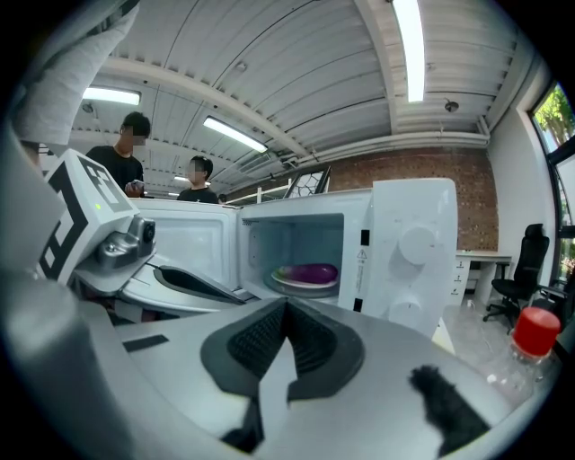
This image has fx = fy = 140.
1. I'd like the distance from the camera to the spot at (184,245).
Approximately 28 centimeters.
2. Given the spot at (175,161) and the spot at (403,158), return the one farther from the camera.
The spot at (175,161) is more distant.
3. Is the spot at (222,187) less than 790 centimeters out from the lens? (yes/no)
Yes
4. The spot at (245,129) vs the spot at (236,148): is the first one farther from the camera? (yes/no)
No
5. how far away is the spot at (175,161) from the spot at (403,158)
Around 509 centimeters.
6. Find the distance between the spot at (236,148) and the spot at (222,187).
Close to 178 centimeters.
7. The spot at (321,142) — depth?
It's about 246 centimeters away.
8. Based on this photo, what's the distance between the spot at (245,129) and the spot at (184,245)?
262 centimeters or so.
